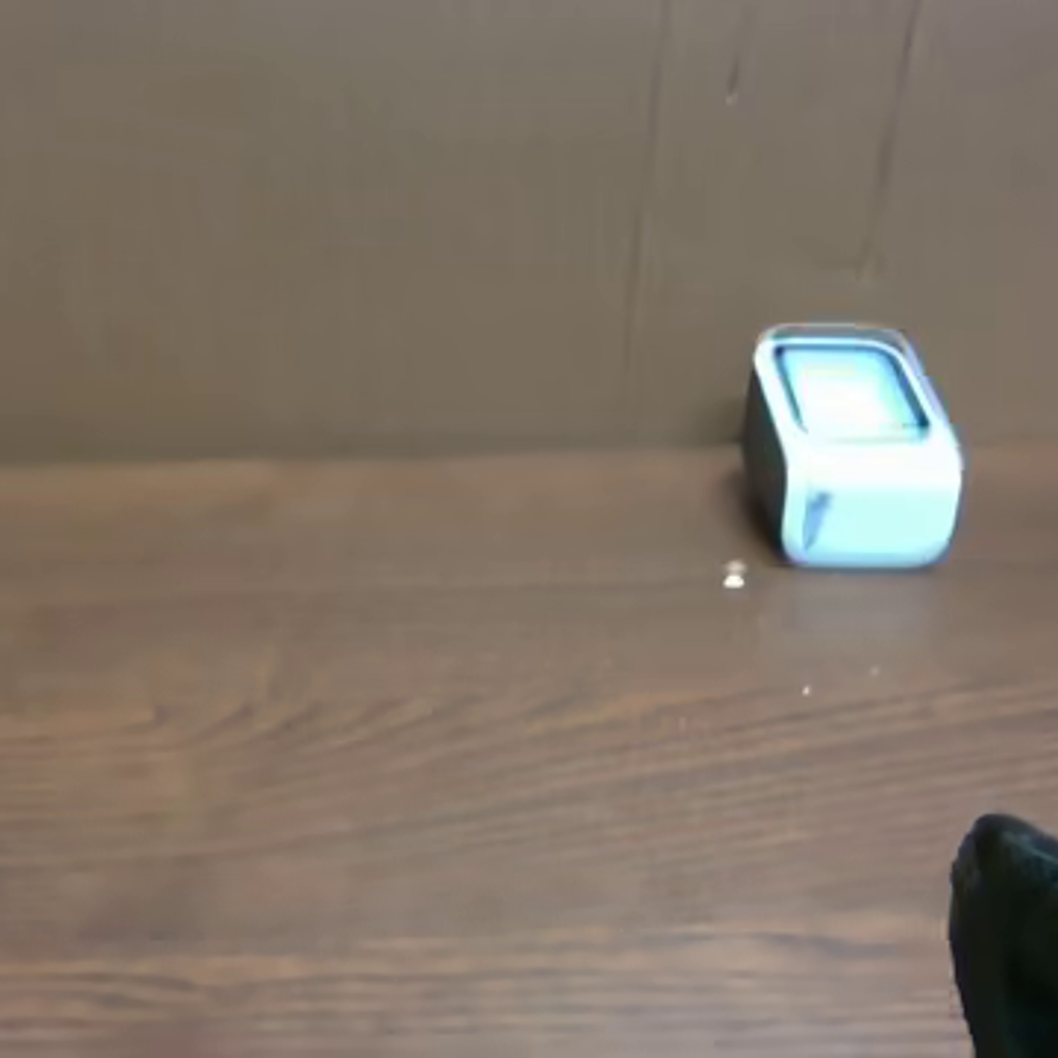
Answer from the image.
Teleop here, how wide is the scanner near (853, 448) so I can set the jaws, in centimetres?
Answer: 11.1 centimetres
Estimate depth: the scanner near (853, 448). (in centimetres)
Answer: 48.4 centimetres
